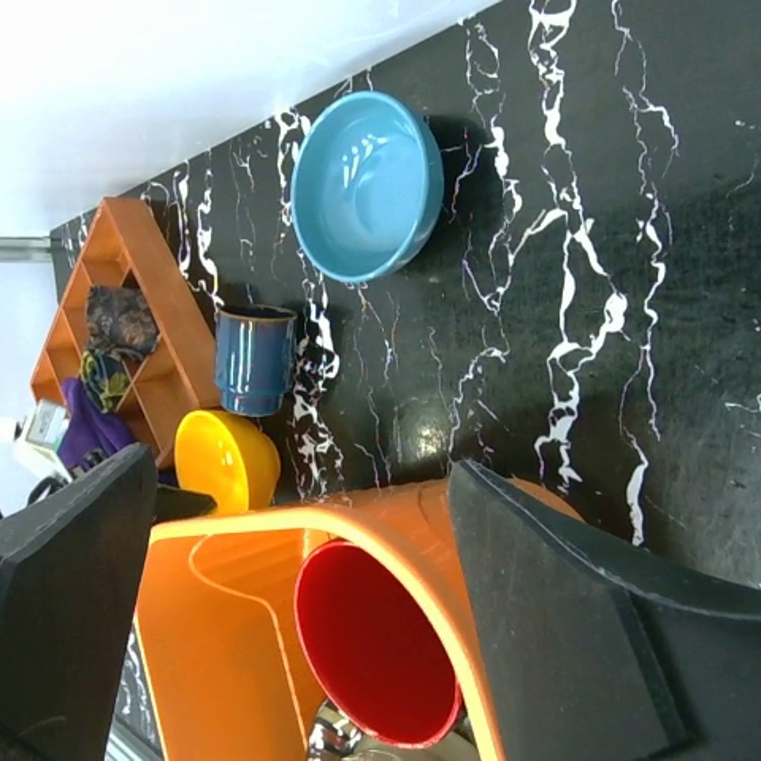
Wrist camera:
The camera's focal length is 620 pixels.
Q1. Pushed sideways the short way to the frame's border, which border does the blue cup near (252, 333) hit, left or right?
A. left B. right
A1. A.

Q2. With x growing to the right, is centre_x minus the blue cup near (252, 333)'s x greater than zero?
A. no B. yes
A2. B.

